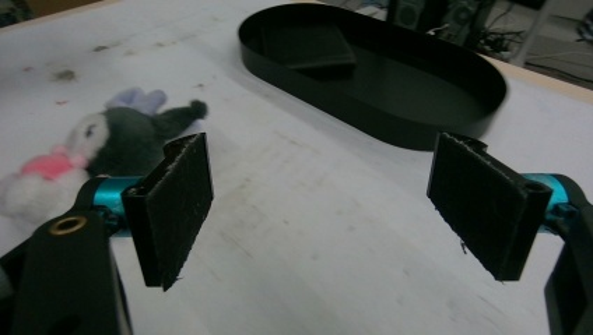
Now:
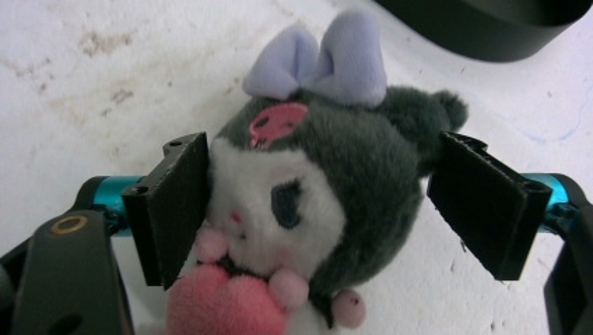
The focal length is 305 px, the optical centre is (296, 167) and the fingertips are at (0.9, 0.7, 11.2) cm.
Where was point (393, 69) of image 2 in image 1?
[357, 163]
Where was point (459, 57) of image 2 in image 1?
[410, 151]
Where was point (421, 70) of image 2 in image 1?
[380, 163]
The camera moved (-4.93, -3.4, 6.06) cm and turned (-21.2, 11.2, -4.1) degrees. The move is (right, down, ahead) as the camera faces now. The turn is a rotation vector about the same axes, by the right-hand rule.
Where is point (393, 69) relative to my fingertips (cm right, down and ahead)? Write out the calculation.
Same point in image 1: (357, 163)
Lens distortion: small
Corrected for the turn = (357, 163) rotated by (21.2, -11.2, 4.1) degrees = (303, 48)
Disparity in x = 303 - 393 = -90 px
Pixels from centre = 303 - 296 = 7 px
Depth = (focal length * move right - pixels from centre * move ahead) / disparity = (305 * (-4.93) - 7 * 6.06) / (-90) = (-1503.65 - 42.42) / (-90) = -1546.07 / (-90) = 17.2 cm
Right of the camera = (x - centre x) * depth / focal length = (393 - 296) * 17.2 / 305 = 5.5 cm
Down from the camera = (y - centre y) * depth / focal length = (69 - 167) * 17.2 / 305 = -5.5 cm
From the fingertips = (right, down, depth) - fingertips = (5.5, -5.5, 17.2) - (0.9, 0.7, 11.2) = (4.6, -6.2, 6.0) cm
Would the fingertips close on that exact spot? no
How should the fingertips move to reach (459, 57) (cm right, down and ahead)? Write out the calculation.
Same point in image 1: (410, 151)
Lens distortion: small
Corrected for the turn = (410, 151) rotated by (21.2, -11.2, 4.1) degrees = (357, 41)
Disparity in x = 357 - 459 = -102 px
Pixels from centre = 357 - 296 = 61 px
Depth = (focal length * move right - pixels from centre * move ahead) / disparity = (305 * (-4.93) - 61 * 6.06) / (-102) = (-1503.65 - 369.66) / (-102) = -1873.31 / (-102) = 18.4 cm
Right of the camera = (x - centre x) * depth / focal length = (459 - 296) * 18.4 / 305 = 9.8 cm
Down from the camera = (y - centre y) * depth / focal length = (57 - 167) * 18.4 / 305 = -6.6 cm
From the fingertips = (right, down, depth) - fingertips = (9.8, -6.6, 18.4) - (0.9, 0.7, 11.2) = (8.9, -7.3, 7.2) cm
Would the fingertips close on that exact spot? no
